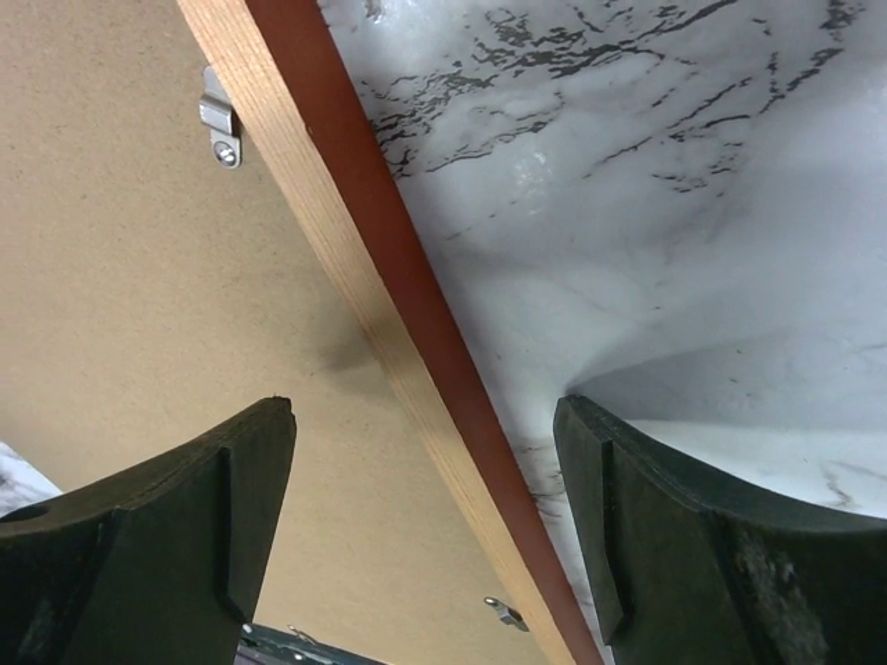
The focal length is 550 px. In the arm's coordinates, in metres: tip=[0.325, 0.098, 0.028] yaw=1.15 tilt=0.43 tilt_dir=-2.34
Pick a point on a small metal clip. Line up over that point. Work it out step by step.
Small metal clip: pixel (216, 111)
Spot straight below the gripper: (425, 407)
Gap right in the picture ~ -0.047 m
Gap up in the picture ~ 0.073 m
Picture right, in the arm's axes = (cos(yaw), sin(yaw)) = (cos(1.15), sin(1.15)) = (0.408, 0.913)
Picture up, in the arm's axes = (-sin(yaw), cos(yaw)) = (-0.913, 0.408)
Move = gap right * picture right + gap up * picture up = -0.047 * (0.408, 0.913) + 0.073 * (-0.913, 0.408) = (-0.086, -0.013) m
Target = tip + move = (0.325, 0.098) + (-0.086, -0.013) = (0.239, 0.085) m
Length of the move = sqrt((-0.086)**2 + (-0.013)**2) = 0.087 m
Lined up before the move (within 0.02 m)? 0.087 >= 0.02, so no
